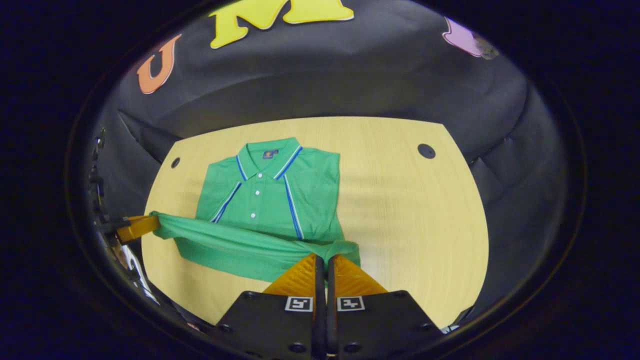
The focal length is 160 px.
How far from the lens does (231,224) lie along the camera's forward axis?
0.889 feet

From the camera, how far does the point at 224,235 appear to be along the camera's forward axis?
0.199 metres

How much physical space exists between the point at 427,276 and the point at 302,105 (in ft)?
1.730

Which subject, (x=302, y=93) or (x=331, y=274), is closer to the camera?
(x=331, y=274)

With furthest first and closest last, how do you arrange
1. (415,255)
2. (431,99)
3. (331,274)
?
(431,99), (415,255), (331,274)

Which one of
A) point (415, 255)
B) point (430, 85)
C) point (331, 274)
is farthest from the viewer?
point (430, 85)

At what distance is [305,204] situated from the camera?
11.30 inches

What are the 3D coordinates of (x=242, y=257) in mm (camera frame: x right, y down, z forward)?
(-129, 135, 215)

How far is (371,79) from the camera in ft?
0.971

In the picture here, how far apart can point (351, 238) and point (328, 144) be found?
24.4 centimetres

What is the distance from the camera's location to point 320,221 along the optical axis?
263 millimetres

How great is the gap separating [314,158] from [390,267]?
0.283 meters

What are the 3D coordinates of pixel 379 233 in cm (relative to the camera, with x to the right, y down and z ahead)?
(9.6, 9.2, 24.4)

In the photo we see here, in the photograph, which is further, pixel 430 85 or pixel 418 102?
pixel 418 102

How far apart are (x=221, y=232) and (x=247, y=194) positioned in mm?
124

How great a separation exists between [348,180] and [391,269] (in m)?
0.200

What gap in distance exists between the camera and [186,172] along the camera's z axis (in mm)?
370

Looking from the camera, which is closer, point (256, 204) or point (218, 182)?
point (256, 204)

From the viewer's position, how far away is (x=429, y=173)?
11.75 inches

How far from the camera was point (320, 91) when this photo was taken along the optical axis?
1.129 ft

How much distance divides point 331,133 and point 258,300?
1.317ft

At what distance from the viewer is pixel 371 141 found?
36.4 centimetres

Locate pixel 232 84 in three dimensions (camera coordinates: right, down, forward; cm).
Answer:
(-23.3, -30.1, 29.5)
